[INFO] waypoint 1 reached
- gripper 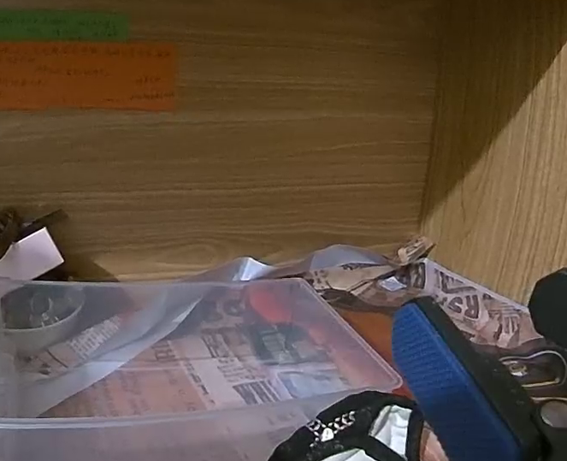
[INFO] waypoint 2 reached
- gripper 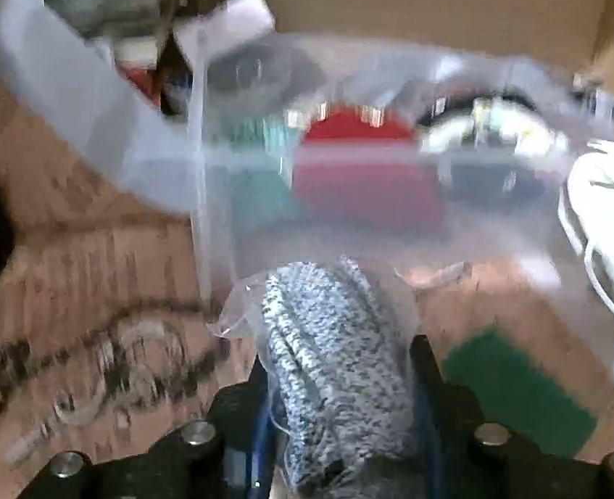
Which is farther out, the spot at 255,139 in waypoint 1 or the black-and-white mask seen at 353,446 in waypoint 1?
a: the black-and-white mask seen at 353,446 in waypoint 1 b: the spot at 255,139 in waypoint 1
b
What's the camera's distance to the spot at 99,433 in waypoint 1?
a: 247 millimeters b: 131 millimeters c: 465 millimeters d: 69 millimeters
a
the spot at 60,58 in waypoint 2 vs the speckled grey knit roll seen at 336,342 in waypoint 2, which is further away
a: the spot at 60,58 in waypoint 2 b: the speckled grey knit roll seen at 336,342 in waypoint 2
a
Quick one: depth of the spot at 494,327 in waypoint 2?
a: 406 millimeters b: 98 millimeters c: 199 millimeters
c
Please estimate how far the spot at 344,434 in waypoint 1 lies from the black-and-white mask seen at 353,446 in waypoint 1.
10 millimeters
